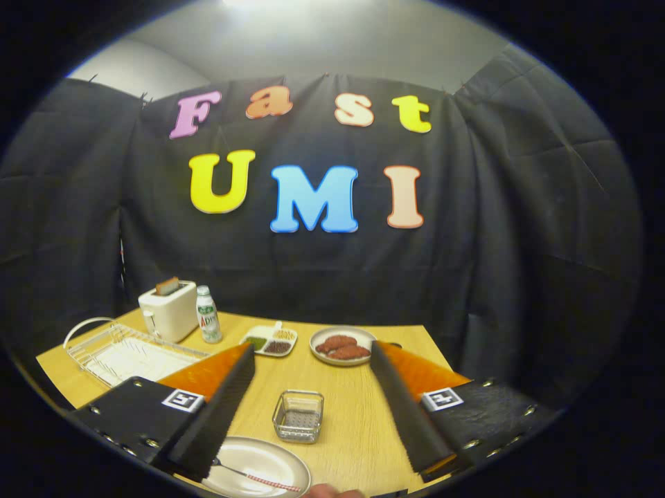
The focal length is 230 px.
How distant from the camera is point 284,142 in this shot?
832 millimetres

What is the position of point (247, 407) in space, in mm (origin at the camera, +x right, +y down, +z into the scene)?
(-165, 366, 323)

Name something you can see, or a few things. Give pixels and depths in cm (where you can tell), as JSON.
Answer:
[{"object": "toaster", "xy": [169, 312], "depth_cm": 48.2}, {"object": "bottle", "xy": [207, 315], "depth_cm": 53.5}, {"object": "small clear basket", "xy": [298, 415]}, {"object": "white wire dish rack", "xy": [127, 353]}, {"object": "sectioned tray", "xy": [268, 342], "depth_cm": 59.1}, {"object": "grey plate", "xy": [276, 465]}]

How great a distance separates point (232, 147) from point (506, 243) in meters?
1.208

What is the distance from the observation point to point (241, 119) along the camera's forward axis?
798mm

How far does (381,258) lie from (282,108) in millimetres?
876

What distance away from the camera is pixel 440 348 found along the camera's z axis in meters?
0.932

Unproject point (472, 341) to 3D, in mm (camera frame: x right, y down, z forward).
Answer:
(616, 446, 769)

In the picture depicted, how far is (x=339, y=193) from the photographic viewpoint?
0.876 m

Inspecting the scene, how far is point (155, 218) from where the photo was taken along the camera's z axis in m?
0.789

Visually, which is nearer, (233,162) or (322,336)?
(322,336)

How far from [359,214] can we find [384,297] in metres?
0.408

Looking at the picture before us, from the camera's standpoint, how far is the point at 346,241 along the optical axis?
0.898m

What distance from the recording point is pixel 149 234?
2.585 ft

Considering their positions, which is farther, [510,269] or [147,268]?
[147,268]

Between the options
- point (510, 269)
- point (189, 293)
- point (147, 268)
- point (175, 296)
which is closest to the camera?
point (175, 296)

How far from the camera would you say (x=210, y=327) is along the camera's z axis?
1.778 ft

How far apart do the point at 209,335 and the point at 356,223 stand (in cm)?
69.8
